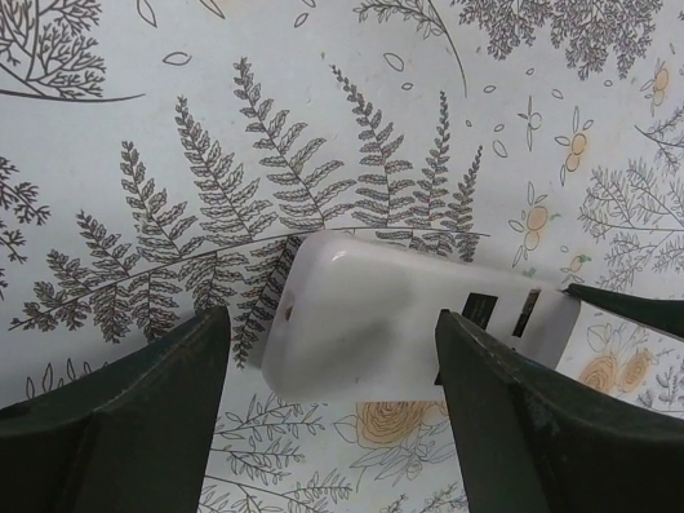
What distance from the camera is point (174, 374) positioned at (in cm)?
10.1

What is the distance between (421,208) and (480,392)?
90mm

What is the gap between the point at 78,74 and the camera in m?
0.116

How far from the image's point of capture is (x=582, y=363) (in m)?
0.272

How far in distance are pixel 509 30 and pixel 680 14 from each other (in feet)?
0.359

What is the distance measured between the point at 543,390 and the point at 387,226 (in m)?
0.098

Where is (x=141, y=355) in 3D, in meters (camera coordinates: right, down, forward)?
(-0.041, 0.020, 0.103)

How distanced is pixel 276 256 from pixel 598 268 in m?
0.176

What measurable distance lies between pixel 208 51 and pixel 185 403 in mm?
87

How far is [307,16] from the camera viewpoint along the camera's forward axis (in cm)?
14.1

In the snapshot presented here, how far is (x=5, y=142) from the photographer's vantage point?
0.113 meters

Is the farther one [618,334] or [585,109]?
[618,334]

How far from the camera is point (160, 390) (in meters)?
0.093

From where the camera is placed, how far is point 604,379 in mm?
290

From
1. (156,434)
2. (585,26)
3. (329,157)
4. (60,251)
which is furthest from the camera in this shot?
(585,26)

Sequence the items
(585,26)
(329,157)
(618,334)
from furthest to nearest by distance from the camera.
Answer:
(618,334) → (585,26) → (329,157)

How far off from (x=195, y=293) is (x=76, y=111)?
0.187ft

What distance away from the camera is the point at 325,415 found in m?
0.187

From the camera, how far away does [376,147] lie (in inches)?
6.48

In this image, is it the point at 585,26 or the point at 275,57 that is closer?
the point at 275,57

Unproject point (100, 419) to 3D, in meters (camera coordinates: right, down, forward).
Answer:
(-0.034, 0.023, 0.071)

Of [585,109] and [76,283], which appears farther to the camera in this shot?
[585,109]

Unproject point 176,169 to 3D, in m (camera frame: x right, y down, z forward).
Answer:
(-0.044, -0.023, 0.134)
